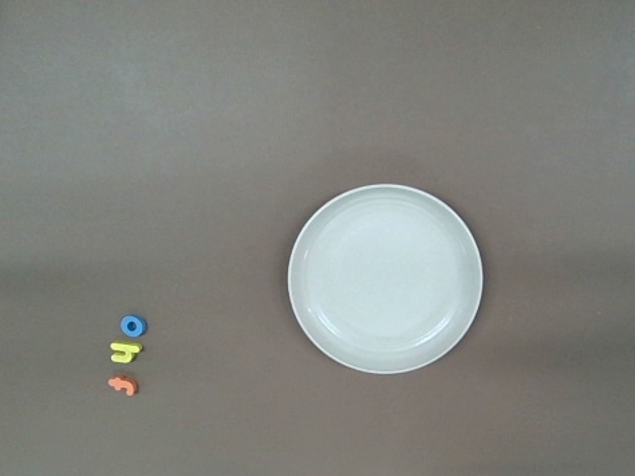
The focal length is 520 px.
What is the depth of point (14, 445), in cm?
64.4
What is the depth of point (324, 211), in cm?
51.5
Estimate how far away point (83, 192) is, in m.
0.546
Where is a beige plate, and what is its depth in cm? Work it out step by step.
Location: (385, 279)
Edge pixels: (287, 279), (482, 279)
Size in pixels = 482 − 287 = 195 px
Actual size ≈ 20.0 cm
Distance from the camera = focal length × actual size / size in pixels = 520 × 20.0 / 195 = 53.3 cm
